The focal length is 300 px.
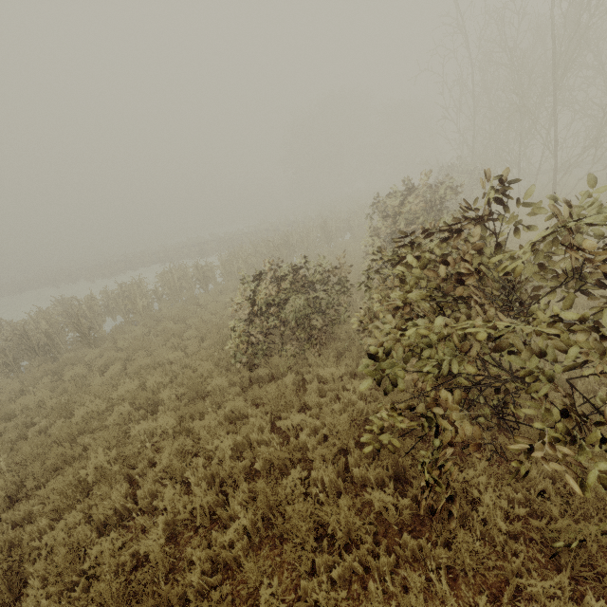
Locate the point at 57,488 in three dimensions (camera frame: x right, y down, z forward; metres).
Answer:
(-4.24, 3.19, 5.22)

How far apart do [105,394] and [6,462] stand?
219 centimetres

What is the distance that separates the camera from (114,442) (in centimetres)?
617

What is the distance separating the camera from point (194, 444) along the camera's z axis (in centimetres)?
548

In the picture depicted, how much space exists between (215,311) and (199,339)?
227 cm

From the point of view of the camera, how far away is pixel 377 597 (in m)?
3.27

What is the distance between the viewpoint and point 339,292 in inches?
297

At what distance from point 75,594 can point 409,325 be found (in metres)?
5.32

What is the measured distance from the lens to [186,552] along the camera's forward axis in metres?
4.16

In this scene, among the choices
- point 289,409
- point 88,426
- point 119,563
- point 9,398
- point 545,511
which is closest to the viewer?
point 545,511

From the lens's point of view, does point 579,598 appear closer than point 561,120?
Yes

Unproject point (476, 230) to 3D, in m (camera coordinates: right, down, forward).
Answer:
(1.90, -0.80, 3.34)

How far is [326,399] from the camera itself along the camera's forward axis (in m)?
6.16

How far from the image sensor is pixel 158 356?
953 cm

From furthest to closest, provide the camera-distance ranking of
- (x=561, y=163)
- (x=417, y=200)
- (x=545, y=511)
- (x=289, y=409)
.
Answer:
(x=561, y=163), (x=417, y=200), (x=289, y=409), (x=545, y=511)

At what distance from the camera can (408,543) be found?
357cm

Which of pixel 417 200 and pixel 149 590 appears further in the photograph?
pixel 417 200

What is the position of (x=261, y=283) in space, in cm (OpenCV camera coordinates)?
(-103, -50, 741)

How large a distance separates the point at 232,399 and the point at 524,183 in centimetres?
2662

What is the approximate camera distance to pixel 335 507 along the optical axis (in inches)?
148

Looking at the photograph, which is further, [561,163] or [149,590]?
[561,163]

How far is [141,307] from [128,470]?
31.1 ft
